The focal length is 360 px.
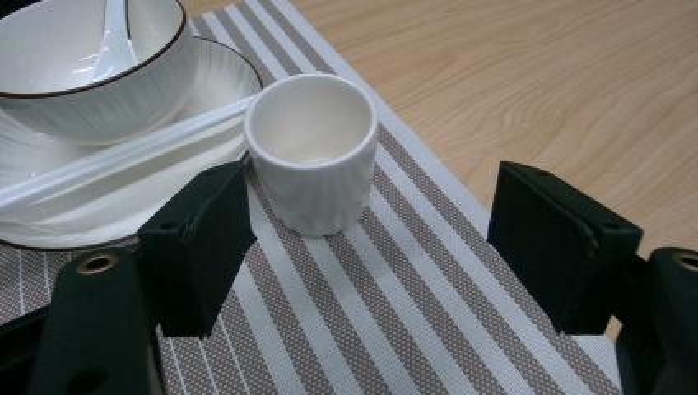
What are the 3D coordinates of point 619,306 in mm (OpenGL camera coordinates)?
(57, -23, -74)

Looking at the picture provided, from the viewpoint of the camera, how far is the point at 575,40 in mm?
314

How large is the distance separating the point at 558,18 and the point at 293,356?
1.215 ft

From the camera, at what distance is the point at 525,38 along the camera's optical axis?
31.8cm

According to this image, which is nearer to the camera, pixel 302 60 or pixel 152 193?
pixel 152 193

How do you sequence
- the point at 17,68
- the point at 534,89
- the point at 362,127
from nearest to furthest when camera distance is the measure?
the point at 362,127
the point at 17,68
the point at 534,89

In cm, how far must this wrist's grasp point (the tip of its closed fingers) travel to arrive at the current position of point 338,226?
9.4

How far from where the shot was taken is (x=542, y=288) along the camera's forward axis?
8.7 cm

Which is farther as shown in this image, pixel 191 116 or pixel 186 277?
pixel 191 116

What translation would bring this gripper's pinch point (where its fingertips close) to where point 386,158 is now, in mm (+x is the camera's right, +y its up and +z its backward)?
(20, 22, -134)

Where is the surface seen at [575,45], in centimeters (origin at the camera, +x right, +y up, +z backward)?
(19.9, 13.4, -31.1)

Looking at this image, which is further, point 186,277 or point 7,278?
point 7,278

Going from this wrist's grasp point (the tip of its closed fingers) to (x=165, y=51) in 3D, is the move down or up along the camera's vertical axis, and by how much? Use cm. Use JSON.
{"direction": "up", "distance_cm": 7.3}

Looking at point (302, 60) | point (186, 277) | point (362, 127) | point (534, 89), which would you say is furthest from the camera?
point (302, 60)

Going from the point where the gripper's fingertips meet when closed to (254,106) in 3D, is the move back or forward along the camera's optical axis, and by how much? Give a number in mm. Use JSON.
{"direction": "forward", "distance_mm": 66}

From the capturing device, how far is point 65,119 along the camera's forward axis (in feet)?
0.590

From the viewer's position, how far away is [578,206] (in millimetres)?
80

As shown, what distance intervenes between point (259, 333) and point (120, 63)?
19.4 cm

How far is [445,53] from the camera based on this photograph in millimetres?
306

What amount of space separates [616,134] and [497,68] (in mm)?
101

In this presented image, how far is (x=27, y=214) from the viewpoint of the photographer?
20.4cm

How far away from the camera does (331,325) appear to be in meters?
0.182

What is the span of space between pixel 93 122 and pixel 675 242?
32.9 cm

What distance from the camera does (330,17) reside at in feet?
1.116

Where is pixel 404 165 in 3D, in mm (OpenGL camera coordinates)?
(36, 22, -238)

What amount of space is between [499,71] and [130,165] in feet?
0.934

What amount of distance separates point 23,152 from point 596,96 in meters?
0.410
